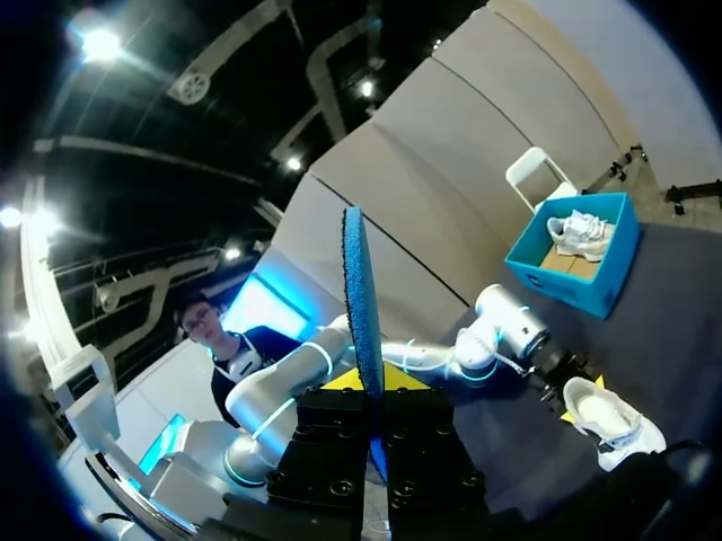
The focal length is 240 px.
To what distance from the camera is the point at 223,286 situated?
453.1 cm

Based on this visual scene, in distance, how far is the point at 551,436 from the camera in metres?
0.312

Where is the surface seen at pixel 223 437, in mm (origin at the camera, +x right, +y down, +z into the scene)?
(-367, 387, 383)

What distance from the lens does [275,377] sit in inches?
16.10

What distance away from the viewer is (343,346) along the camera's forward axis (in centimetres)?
62.8

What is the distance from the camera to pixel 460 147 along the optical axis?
63.99 inches

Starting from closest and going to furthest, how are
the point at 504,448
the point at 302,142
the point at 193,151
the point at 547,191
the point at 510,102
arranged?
the point at 504,448 < the point at 510,102 < the point at 547,191 < the point at 193,151 < the point at 302,142

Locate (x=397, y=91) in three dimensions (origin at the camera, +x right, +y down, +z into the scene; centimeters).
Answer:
(17.2, -151.6, 150.4)

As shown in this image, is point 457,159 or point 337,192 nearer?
point 337,192

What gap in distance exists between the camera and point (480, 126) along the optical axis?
1.504 m

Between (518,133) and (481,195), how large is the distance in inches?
26.50

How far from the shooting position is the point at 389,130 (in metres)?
1.682

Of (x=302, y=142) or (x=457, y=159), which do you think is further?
(x=302, y=142)

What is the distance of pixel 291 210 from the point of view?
67.60 inches

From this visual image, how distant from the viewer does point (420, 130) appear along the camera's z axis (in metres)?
1.633

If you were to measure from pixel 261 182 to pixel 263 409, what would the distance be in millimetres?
4809

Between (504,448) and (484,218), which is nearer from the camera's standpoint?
(504,448)

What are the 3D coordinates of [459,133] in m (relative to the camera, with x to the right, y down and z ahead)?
(0.666, -1.154, 1.573)

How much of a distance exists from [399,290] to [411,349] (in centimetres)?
117.8

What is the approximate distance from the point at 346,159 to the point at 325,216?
45.8 cm

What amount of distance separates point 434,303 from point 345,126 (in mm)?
4086

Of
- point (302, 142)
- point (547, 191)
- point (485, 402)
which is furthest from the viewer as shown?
point (302, 142)

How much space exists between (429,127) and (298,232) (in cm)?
136.5
